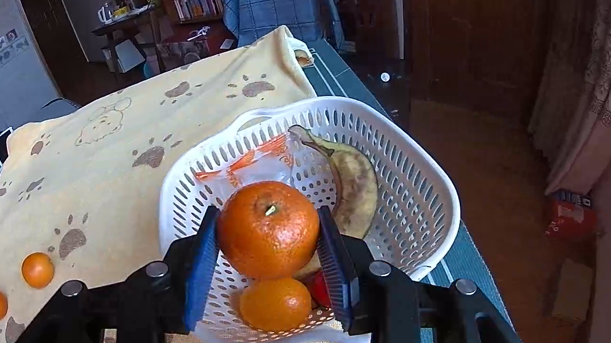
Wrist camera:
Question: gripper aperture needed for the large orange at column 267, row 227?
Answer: Around 0.038 m.

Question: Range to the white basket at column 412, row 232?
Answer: Around 0.168 m.

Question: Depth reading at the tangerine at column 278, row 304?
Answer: Around 0.151 m.

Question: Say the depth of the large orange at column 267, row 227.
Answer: Around 0.098 m.

